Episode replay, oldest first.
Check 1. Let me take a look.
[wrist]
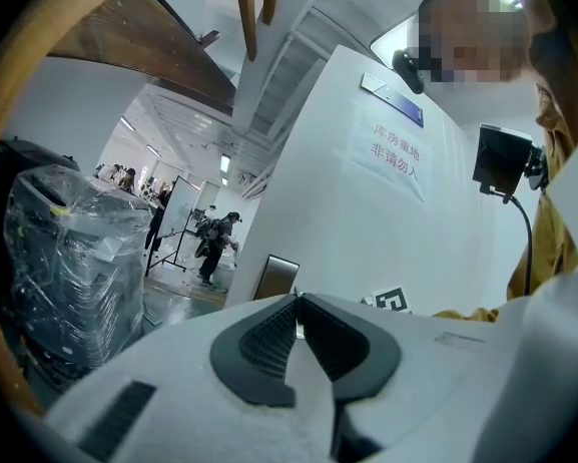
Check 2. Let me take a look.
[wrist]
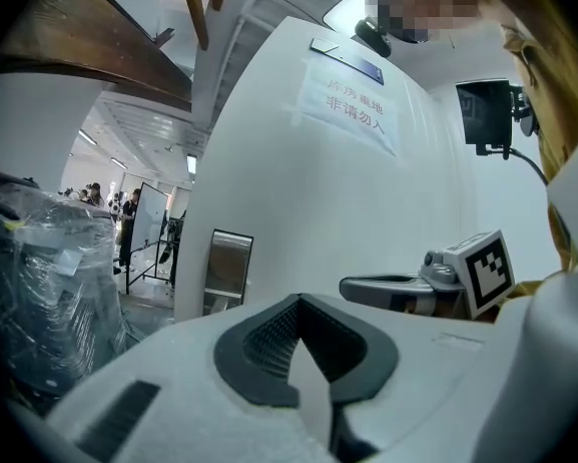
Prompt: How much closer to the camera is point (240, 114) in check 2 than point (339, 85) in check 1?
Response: 0.084 m

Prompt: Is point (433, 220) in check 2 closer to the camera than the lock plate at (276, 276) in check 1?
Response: no

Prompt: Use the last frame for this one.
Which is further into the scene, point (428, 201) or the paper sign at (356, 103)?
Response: point (428, 201)

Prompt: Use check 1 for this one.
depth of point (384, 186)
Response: 0.346 m

